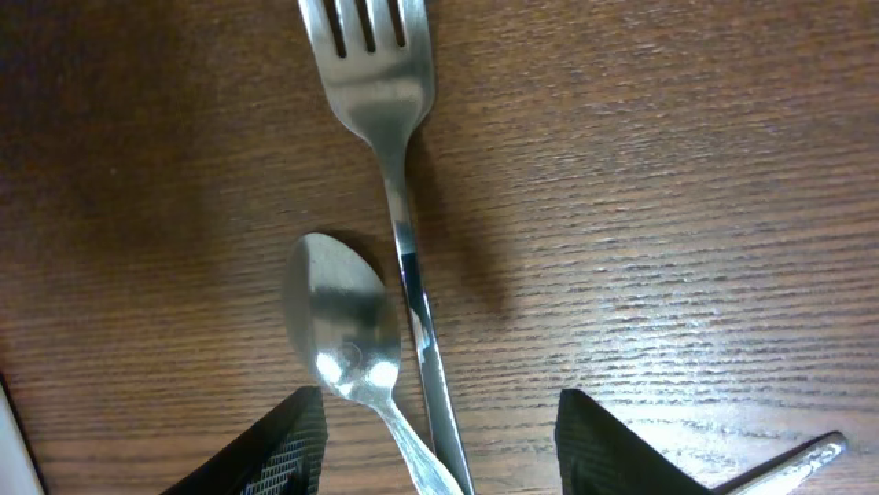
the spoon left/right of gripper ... Left.
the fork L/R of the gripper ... Left.
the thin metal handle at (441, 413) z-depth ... 0.12 metres.
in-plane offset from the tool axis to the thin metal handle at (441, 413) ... Right 0.00 metres / down 0.02 metres.
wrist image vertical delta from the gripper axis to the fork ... Up 0.06 metres.
